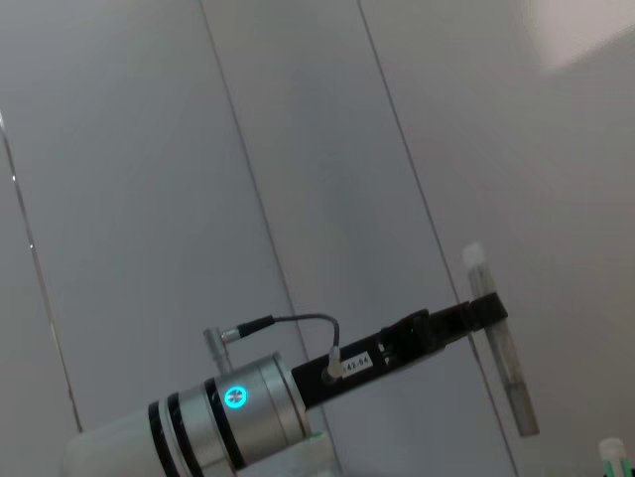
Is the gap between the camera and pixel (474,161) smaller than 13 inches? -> No
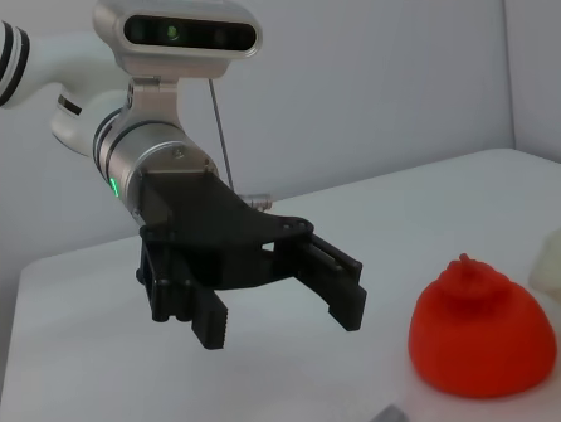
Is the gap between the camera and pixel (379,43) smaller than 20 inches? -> No
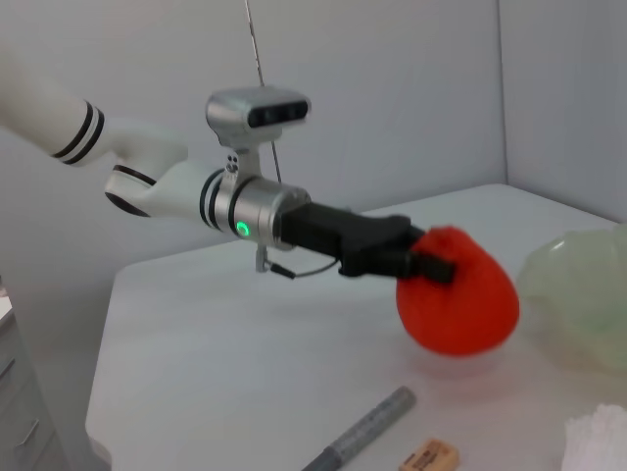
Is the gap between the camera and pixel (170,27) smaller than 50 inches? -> Yes
